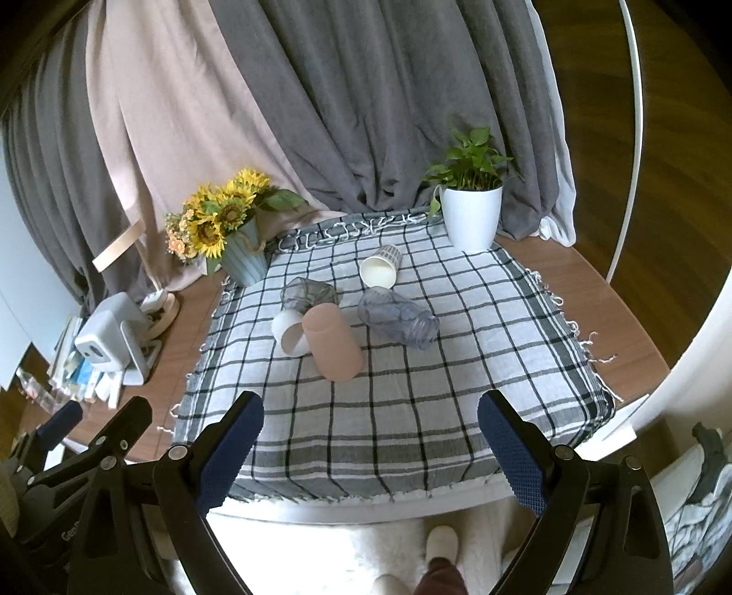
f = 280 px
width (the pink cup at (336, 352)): 6.1 cm
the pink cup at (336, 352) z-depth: 37.9 cm
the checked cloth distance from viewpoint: 34.3 cm
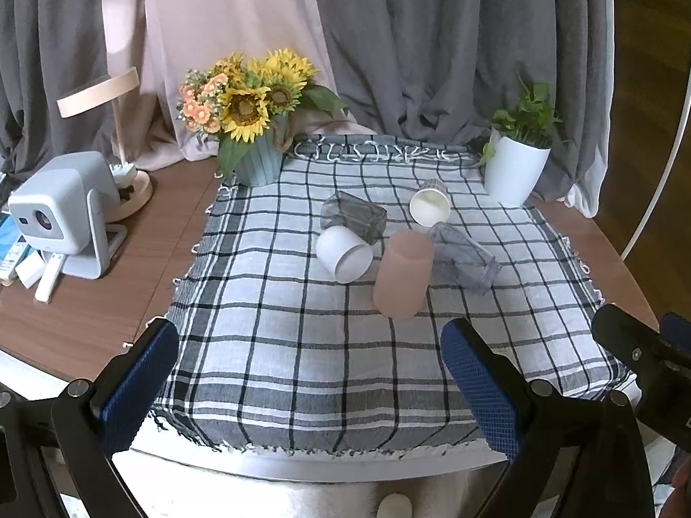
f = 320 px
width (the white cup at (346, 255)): 8.5 cm
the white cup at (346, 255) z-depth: 42.7 cm
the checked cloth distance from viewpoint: 36.0 cm
